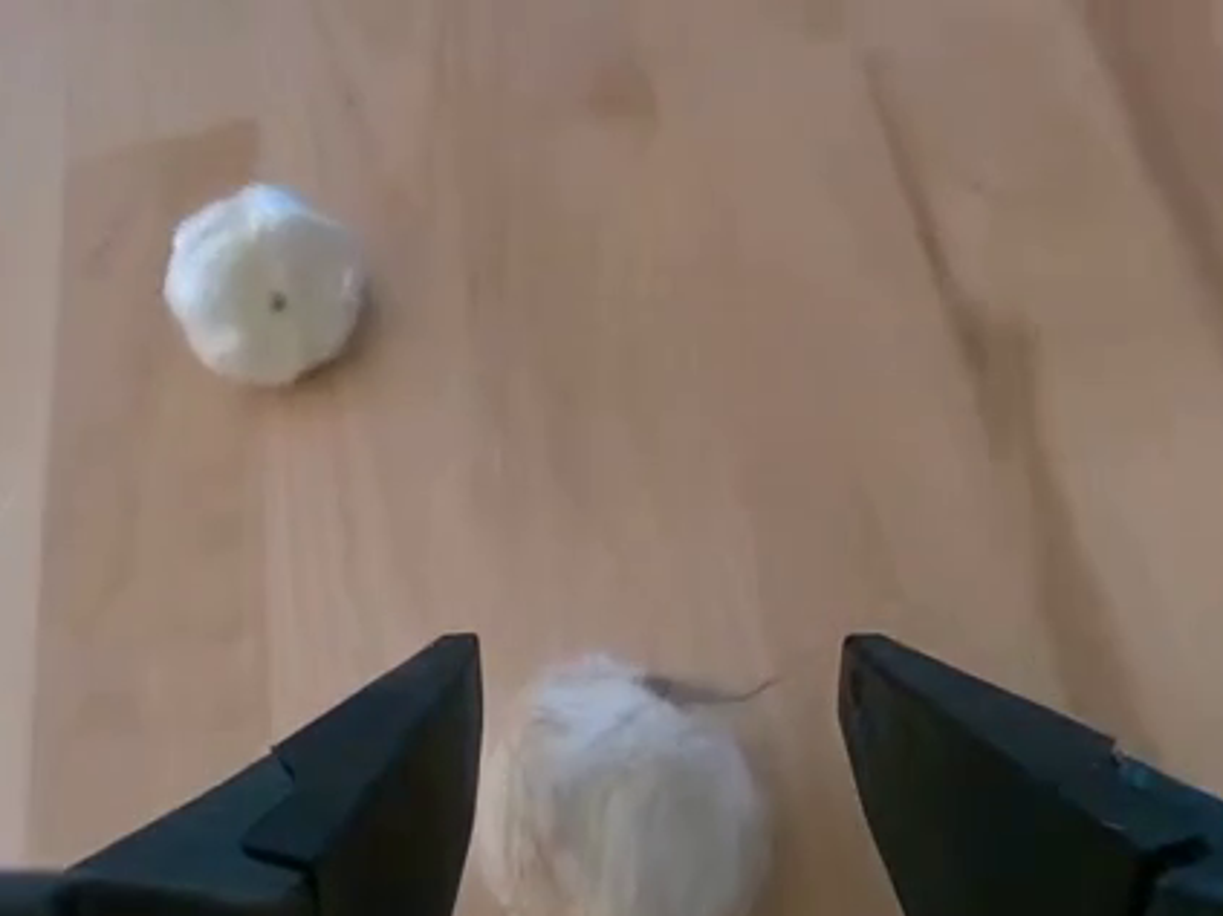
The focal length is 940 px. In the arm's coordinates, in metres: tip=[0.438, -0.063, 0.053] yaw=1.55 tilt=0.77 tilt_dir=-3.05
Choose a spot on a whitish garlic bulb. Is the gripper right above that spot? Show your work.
Whitish garlic bulb: pixel (617, 824)
Where the gripper would land: (670, 723)
Offset right in the picture ≈ -0.007 m
Offset up in the picture ≈ -0.013 m
Picture right, in the arm's axes = (cos(yaw), sin(yaw)) = (cos(1.55), sin(1.55)) = (0.021, 1.000)
Picture up, in the arm's axes = (-sin(yaw), cos(yaw)) = (-1.000, 0.021)
Move = offset right × picture right + offset up × picture up = -0.007 × (0.021, 1.000) + (-0.013) × (-1.000, 0.021) = (0.013, -0.007) m
Target = tip + move = (0.438, -0.063) + (0.013, -0.007) = (0.451, -0.070) m
Length of the move = √(0.013² + (-0.007)²) = 0.015 m
Lined up (within 0.02 m)? 0.015 < 0.02, so yes
